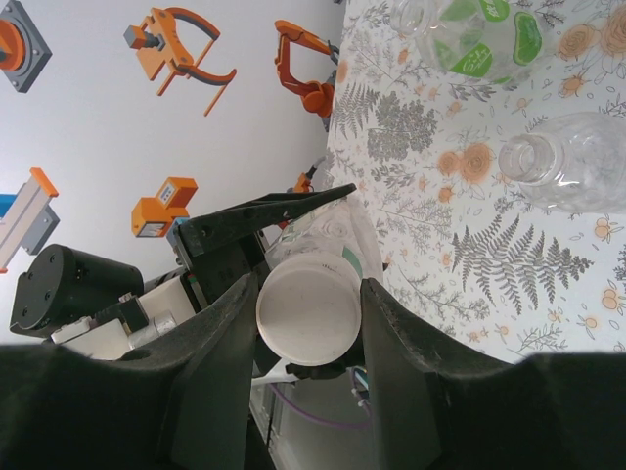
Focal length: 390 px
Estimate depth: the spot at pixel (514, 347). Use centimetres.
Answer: About 40 cm from the camera.
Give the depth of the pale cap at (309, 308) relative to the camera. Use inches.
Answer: It's roughly 5 in from the lens.
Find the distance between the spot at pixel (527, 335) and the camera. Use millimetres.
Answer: The camera is 384 mm from the spot at pixel (527, 335).
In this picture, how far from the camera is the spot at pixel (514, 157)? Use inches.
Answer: Close to 9 in.
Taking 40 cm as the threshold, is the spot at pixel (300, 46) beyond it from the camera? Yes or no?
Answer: Yes
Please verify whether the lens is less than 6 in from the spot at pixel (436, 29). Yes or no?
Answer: No
